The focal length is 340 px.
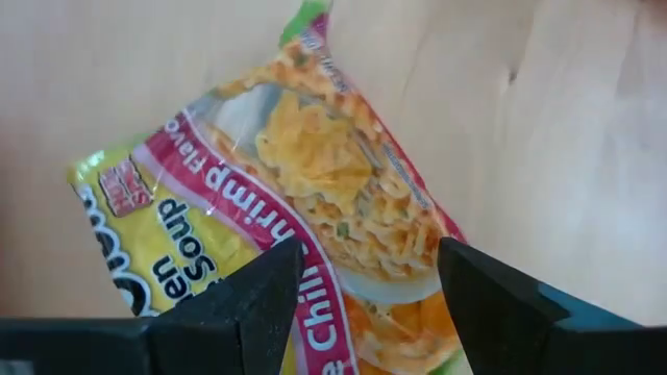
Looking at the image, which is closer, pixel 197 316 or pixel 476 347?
pixel 197 316

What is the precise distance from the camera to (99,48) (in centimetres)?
13.4

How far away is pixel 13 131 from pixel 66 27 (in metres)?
0.05

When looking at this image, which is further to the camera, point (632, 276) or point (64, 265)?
point (632, 276)

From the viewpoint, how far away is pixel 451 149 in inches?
5.84

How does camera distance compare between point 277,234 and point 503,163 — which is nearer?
point 277,234

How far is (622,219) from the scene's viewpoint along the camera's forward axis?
15.6cm

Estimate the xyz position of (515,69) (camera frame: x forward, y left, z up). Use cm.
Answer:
(15.2, -8.1, 5.5)

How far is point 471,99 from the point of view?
149mm

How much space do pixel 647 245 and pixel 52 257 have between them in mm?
260

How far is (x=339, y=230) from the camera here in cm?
12.0

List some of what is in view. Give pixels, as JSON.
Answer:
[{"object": "green-pink Maruchan packet", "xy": [281, 198]}]

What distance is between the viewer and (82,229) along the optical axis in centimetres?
13.3

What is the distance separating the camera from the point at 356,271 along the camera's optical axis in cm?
12.0

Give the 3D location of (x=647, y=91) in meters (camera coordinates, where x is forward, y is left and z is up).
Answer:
(0.158, -0.147, 0.047)

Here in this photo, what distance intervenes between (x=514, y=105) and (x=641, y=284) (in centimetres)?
10.4

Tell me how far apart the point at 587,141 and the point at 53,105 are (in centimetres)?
23.0

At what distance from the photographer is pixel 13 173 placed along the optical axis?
131 millimetres
